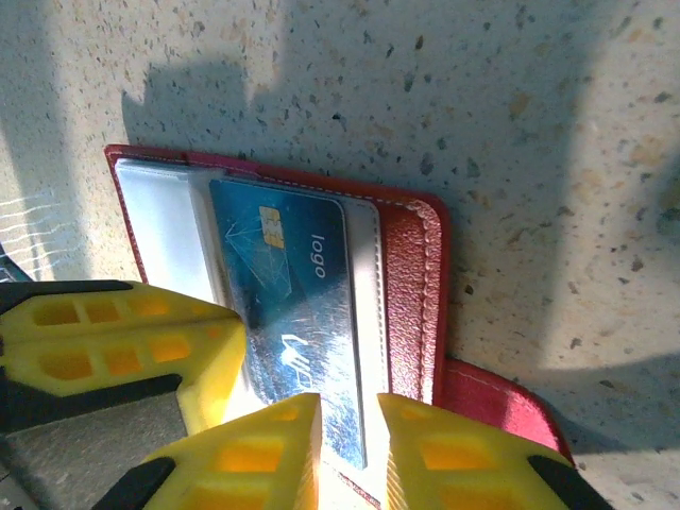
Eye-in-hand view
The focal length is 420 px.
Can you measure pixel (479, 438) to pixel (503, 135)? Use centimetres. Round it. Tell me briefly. The segment joining pixel (479, 438) and pixel (503, 135) has a length of 5 cm.
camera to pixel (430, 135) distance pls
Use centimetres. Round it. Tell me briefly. Looking through the camera, pixel (430, 135) is about 8 cm away.
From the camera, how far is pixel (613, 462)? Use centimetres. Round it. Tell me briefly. In camera coordinates, pixel (613, 462) has a depth of 8 cm.
